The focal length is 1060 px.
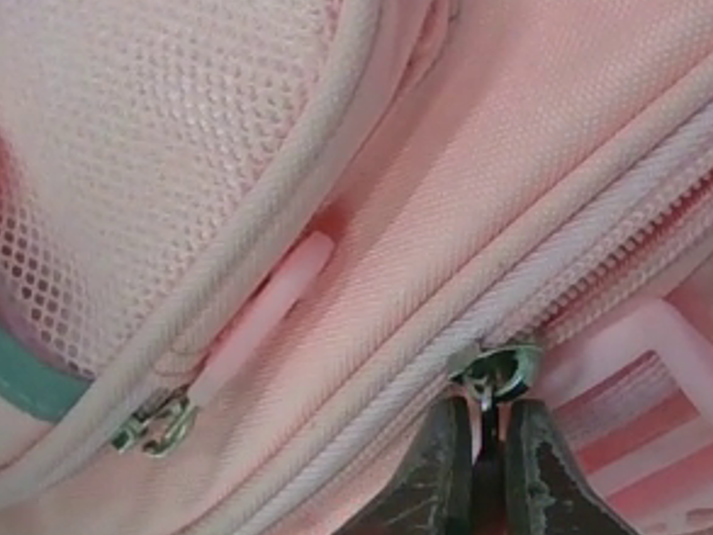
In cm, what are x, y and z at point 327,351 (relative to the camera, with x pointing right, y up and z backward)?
(-0.4, -1.2, -15.1)

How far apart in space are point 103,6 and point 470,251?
0.210ft

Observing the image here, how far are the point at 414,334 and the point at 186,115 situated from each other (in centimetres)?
4.4

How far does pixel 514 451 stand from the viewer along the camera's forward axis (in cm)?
11.9

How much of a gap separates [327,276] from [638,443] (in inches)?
2.05

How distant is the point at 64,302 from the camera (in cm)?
16.6

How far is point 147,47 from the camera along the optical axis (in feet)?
0.51

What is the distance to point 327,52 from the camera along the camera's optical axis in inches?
5.56

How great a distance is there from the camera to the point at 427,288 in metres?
0.14

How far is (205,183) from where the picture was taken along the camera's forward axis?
0.496 feet

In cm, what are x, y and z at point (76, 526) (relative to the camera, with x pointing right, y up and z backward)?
(-4.6, -4.4, -18.7)

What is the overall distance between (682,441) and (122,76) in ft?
0.32

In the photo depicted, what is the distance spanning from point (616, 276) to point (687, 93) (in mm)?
27

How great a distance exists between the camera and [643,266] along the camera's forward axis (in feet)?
0.45

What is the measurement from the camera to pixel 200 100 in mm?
150

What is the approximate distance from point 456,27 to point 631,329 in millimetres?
48

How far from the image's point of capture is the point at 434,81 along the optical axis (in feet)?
0.48

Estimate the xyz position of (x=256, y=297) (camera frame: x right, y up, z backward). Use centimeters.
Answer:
(-1.4, -0.4, -15.6)
